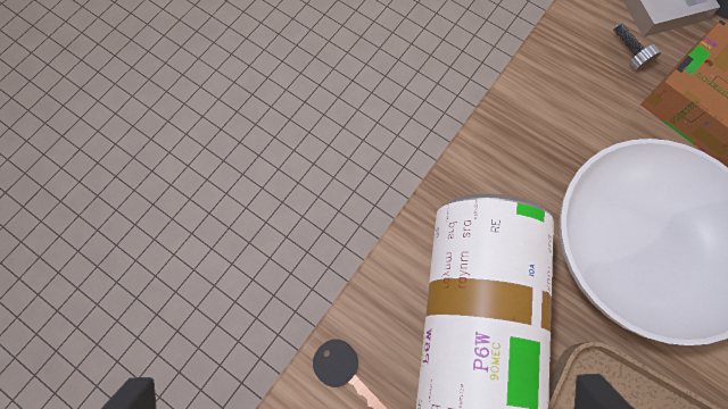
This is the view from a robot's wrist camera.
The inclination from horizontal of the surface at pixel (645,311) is 34°.
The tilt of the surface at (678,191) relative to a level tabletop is 39°.
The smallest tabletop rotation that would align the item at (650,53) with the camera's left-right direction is 60°.
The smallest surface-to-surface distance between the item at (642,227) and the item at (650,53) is 2.8 in.
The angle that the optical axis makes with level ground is 72°.
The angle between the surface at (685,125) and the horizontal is 90°.
